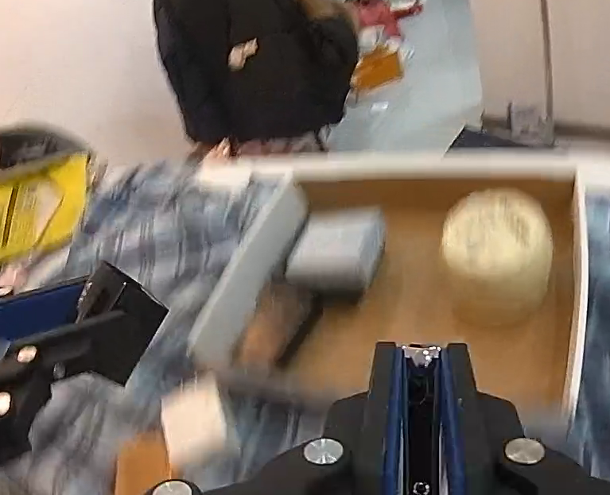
Query: The spot at (450, 43) — depth in inches? Round it. Digits only.
Result: 97
Query: Find the distance between the spot at (86, 440) and the spot at (431, 237). Use inches. Round it. Digits only.
Result: 13
Query: How far apart, point to point, are the spot at (245, 19) and the spot at (277, 261) in inches? Round it. Digits only.
Result: 48
Query: Which one is more in the foreground, the spot at (277, 261) or the spot at (422, 152)?
Result: spot at (277, 261)
Query: Depth reading at the spot at (245, 19) in inches? Round it. Digits only.
Result: 54
